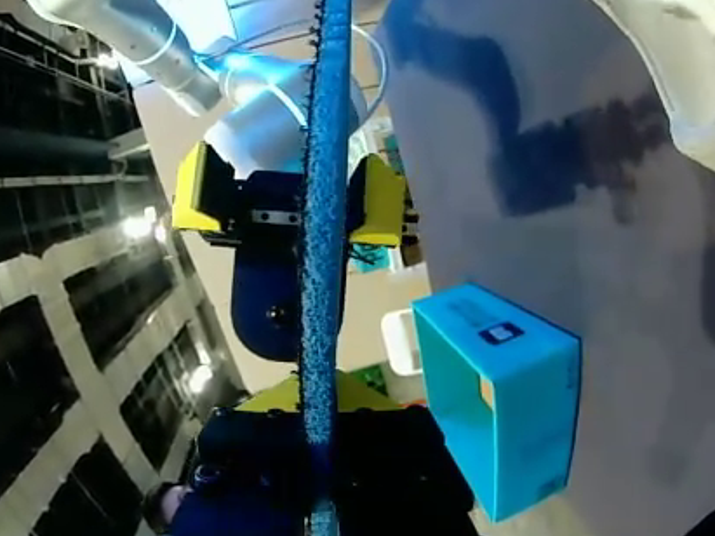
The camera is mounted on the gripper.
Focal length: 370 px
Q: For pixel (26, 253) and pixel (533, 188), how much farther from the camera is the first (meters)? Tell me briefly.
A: 3.049 m more distance.
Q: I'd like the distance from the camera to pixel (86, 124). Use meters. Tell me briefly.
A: Approximately 4.650 m.
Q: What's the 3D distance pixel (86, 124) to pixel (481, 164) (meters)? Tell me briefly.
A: Around 6.676 m.
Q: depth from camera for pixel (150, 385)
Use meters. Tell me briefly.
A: Estimated at 5.758 m.
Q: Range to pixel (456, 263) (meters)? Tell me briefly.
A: Pixel (456, 263) sits about 0.813 m away.
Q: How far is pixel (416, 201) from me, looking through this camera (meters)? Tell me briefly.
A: Roughly 0.988 m.
